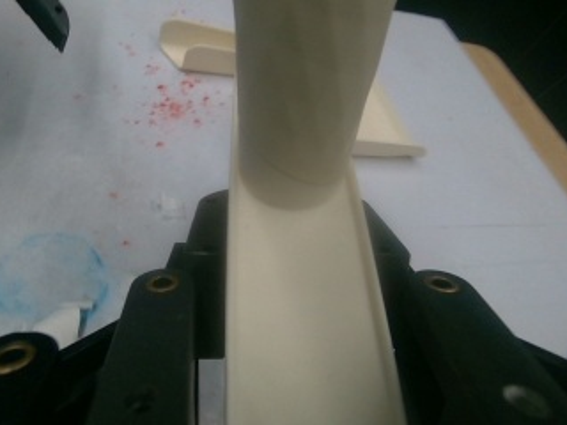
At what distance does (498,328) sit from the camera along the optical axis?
6.4 centimetres

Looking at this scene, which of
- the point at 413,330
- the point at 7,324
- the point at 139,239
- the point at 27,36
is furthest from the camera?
the point at 27,36

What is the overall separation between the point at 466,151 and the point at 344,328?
0.989 ft

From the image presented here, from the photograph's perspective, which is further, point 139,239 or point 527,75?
point 527,75

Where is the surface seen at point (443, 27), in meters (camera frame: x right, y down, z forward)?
(0.180, -0.209, 0.450)

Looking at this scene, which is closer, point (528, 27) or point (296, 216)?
point (296, 216)

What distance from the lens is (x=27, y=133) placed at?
0.643ft

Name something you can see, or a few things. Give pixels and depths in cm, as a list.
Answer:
- cream handle (300,293): 7.7 cm

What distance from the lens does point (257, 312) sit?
7.3 centimetres

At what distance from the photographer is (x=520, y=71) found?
1.19 meters

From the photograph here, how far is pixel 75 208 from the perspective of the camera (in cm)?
18.4

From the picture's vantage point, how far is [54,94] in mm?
216

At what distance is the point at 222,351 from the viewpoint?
0.241 ft

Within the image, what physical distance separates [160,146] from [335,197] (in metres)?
0.16

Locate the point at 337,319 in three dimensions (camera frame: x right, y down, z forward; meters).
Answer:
(0.010, 0.020, 0.074)

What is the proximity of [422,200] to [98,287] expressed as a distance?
21.5cm

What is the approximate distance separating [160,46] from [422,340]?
27.3cm

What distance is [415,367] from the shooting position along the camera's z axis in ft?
0.23
